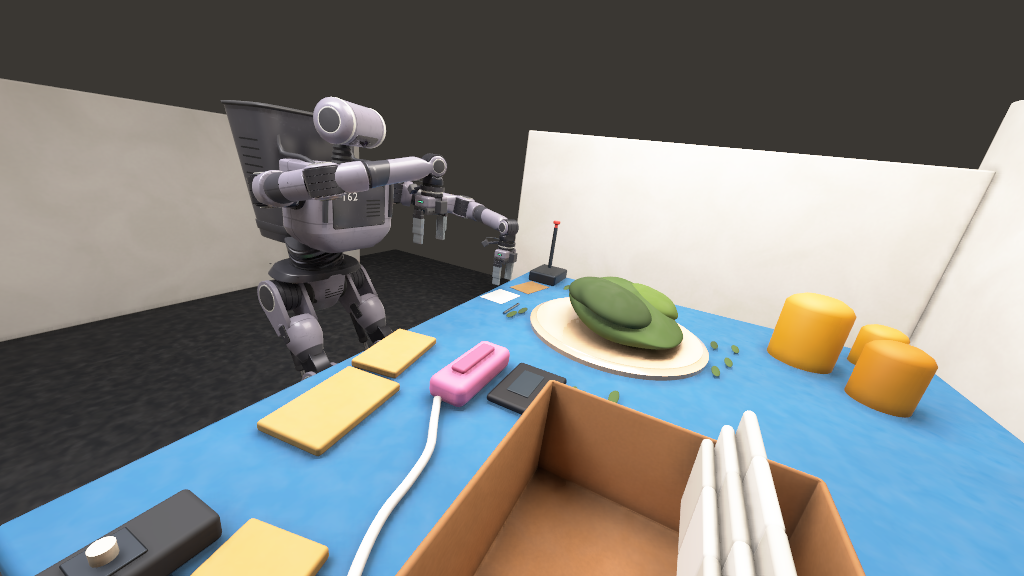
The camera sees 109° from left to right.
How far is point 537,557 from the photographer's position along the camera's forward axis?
1.577ft

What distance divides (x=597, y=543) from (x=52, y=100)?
3.129m

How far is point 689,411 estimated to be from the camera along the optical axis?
0.860 m

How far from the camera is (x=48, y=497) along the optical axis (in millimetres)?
1201

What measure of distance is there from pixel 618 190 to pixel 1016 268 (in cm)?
162.8

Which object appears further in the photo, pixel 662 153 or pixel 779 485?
pixel 662 153

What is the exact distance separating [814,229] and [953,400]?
1.086 meters

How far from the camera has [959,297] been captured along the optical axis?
1613 mm

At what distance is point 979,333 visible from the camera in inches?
57.57

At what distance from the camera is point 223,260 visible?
9.112ft

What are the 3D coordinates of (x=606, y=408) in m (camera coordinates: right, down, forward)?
(0.140, 0.179, 0.545)

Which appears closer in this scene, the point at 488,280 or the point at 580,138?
the point at 580,138

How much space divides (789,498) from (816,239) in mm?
1990

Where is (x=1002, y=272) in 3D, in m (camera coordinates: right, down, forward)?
(1.918, -0.061, 1.435)

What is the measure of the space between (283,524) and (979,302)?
2.453 m

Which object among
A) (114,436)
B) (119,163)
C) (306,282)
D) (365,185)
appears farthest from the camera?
(119,163)

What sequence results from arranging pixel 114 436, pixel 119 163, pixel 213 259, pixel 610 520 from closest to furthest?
pixel 610 520 → pixel 114 436 → pixel 119 163 → pixel 213 259

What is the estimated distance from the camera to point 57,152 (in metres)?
1.943

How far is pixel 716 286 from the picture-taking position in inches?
85.91

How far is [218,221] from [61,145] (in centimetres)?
82.1

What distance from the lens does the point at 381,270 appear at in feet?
12.686

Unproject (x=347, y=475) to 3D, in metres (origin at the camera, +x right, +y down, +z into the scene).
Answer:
(-0.259, 0.295, 0.577)

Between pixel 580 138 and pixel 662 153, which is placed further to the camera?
pixel 580 138
